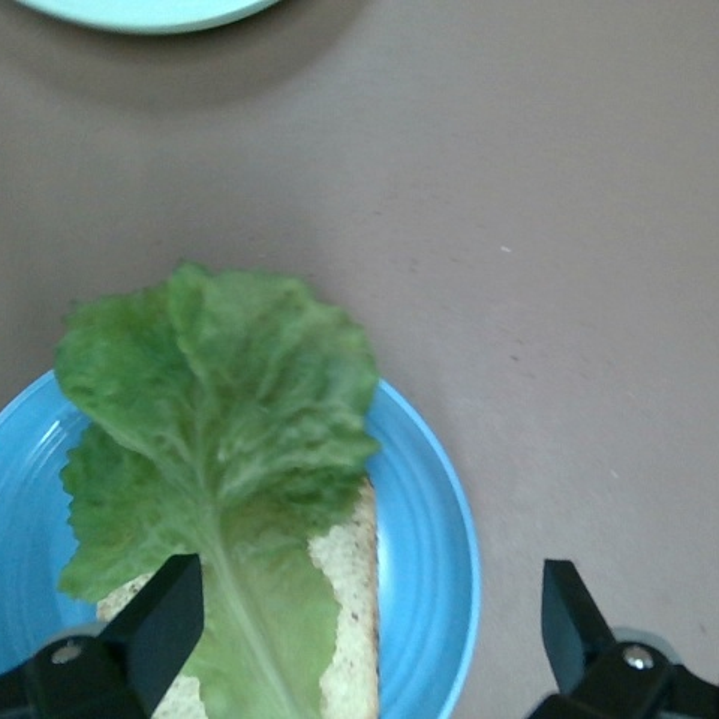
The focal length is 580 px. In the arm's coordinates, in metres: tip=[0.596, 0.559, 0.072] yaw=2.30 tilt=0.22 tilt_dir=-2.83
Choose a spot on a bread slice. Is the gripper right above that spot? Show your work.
Bread slice: pixel (346, 557)
Where the gripper would land: (372, 531)
Gap right in the image ≈ -0.009 m
Gap up in the image ≈ -0.009 m
Image right, in the arm's axes = (cos(yaw), sin(yaw)) = (cos(2.30), sin(2.30)) = (-0.666, 0.746)
Image up, in the arm's axes = (-sin(yaw), cos(yaw)) = (-0.746, -0.666)
Move = gap right · image right + gap up · image up = -0.009 · (-0.666, 0.746) + (-0.009) · (-0.746, -0.666) = (0.013, -0.001) m
New position = tip + move = (0.596, 0.559) + (0.013, -0.001) = (0.609, 0.558) m
Distance to move = √(0.013² + (-0.001)²) = 0.013 m
Lined up (within 0.02 m)? 0.013 < 0.02, so yes
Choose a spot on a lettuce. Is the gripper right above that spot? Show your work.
Lettuce: pixel (223, 388)
Where the gripper would land: (372, 531)
Gap right in the image ≈ -0.050 m
Gap up in the image ≈ 0.054 m
Image right, in the arm's axes = (cos(yaw), sin(yaw)) = (cos(2.30), sin(2.30)) = (-0.666, 0.746)
Image up, in the arm's axes = (-sin(yaw), cos(yaw)) = (-0.746, -0.666)
Move = gap right · image right + gap up · image up = -0.050 · (-0.666, 0.746) + 0.054 · (-0.746, -0.666) = (-0.007, -0.073) m
New position = tip + move = (0.596, 0.559) + (-0.007, -0.073) = (0.589, 0.486) m
Distance to move = √((-0.007)² + (-0.073)²) = 0.073 m
Lined up (within 0.02 m)? 0.073 ≥ 0.02, so no
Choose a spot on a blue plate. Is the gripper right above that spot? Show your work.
Blue plate: pixel (3, 542)
Where the gripper would land: (372, 531)
Gap right in the image ≈ -0.132 m
Gap up in the image ≈ 0.000 m
Image right, in the arm's axes = (cos(yaw), sin(yaw)) = (cos(2.30), sin(2.30)) = (-0.666, 0.746)
Image up, in the arm's axes = (-sin(yaw), cos(yaw)) = (-0.746, -0.666)
Move = gap right · image right + gap up · image up = -0.132 · (-0.666, 0.746) + 0.000 · (-0.746, -0.666) = (0.088, -0.098) m
New position = tip + move = (0.596, 0.559) + (0.088, -0.098) = (0.684, 0.461) m
Distance to move = √(0.088² + (-0.098)²) = 0.132 m
Lined up (within 0.02 m)? 0.132 ≥ 0.02, so no
